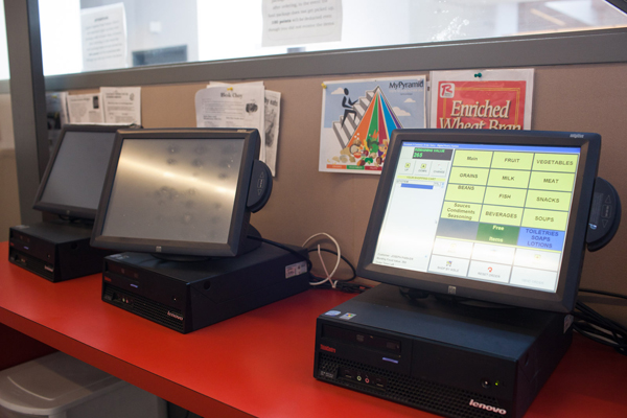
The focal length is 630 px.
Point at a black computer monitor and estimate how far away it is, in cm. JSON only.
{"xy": [483, 215], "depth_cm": 92.7}
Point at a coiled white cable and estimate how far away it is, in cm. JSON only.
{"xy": [321, 260], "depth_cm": 135.7}
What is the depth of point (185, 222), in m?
1.13
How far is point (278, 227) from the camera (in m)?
1.44
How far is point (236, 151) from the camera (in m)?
1.13
